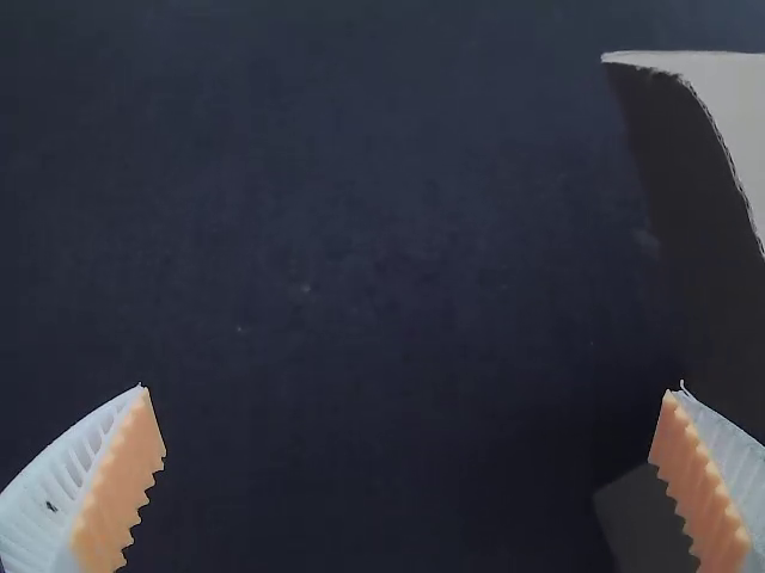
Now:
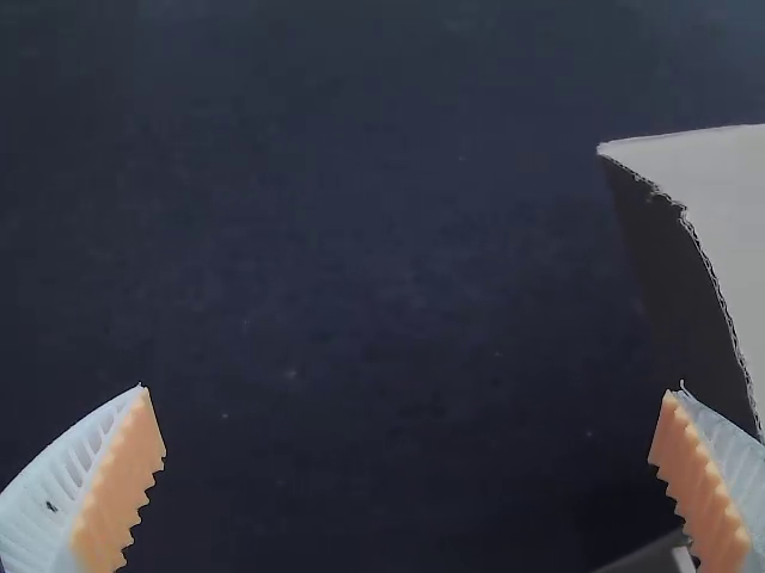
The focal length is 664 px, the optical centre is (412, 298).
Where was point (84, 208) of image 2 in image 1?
[103, 140]
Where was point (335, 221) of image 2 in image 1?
[349, 151]
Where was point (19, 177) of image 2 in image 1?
[39, 114]
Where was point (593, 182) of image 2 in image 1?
[594, 125]
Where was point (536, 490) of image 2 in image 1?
[543, 405]
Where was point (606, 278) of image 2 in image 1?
[608, 212]
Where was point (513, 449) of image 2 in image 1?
[521, 365]
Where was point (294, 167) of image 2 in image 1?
[310, 103]
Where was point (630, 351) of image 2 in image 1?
[632, 279]
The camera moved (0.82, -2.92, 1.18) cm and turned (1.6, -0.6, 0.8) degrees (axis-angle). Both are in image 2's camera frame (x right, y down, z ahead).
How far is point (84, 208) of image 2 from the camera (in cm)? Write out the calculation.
Same point in image 1: (103, 140)
Lens distortion: too large to triangulate
Depth by eye: about 32.7 cm
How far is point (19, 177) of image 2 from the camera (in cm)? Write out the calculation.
Same point in image 1: (39, 114)
Lens distortion: too large to triangulate
Depth by eye: about 33.4 cm
